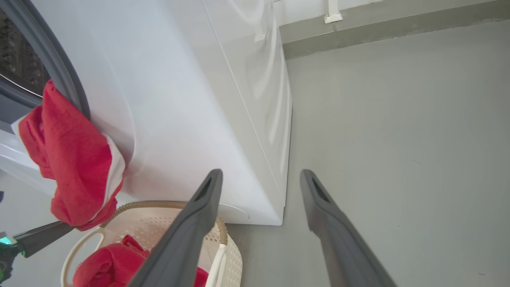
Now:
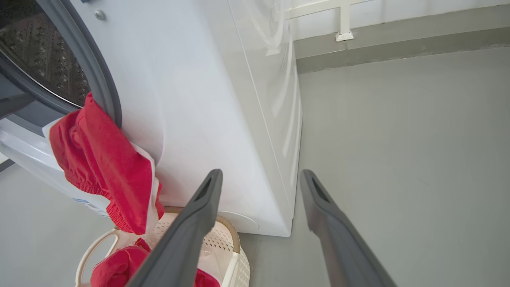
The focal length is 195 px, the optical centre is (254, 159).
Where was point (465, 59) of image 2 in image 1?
[457, 36]
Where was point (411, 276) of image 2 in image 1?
[406, 258]
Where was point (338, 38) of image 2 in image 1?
[326, 20]
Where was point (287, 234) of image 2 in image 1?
[279, 222]
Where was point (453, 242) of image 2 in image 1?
[448, 222]
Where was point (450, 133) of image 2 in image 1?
[442, 111]
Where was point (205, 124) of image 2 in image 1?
[174, 107]
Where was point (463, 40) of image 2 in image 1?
[454, 16]
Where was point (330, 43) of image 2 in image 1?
[319, 26]
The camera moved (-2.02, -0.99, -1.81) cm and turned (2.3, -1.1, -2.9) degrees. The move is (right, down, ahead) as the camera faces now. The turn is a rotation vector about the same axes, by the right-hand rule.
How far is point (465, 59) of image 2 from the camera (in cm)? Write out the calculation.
Match in image 1: (457, 36)
Lens distortion: too large to triangulate
Estimated depth ~ 72.8 cm
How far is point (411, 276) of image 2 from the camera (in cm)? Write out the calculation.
Match in image 1: (406, 258)
Lens distortion: too large to triangulate
Estimated depth ~ 35.1 cm
